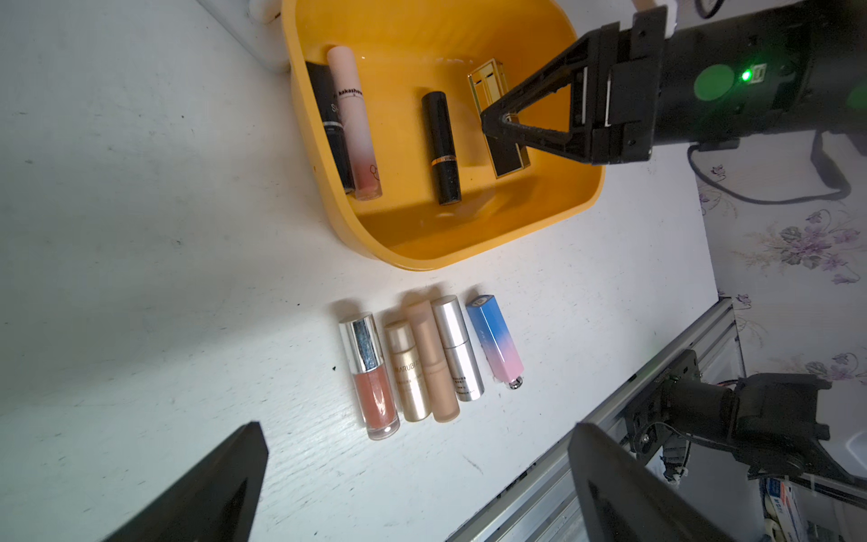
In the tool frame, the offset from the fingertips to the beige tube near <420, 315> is 6 mm to the left, 40 mm down and 119 mm forward.
